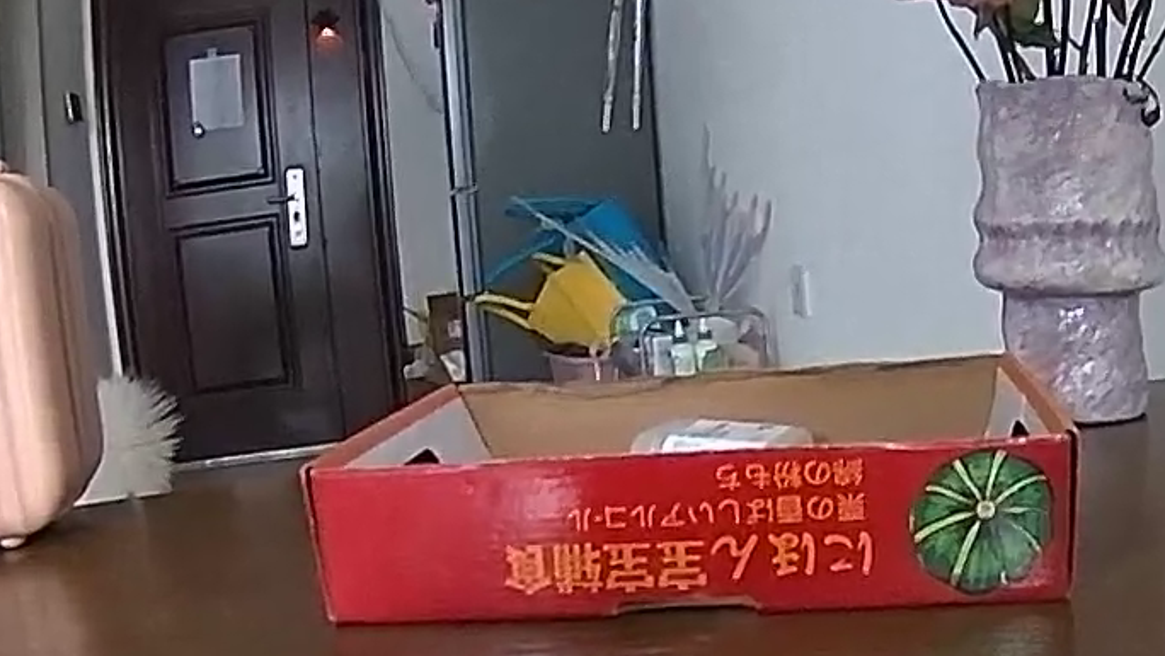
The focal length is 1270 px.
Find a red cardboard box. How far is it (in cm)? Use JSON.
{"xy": [937, 483], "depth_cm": 50.6}
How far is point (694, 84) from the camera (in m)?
2.861
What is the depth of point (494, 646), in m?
0.511
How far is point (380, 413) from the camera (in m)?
4.992
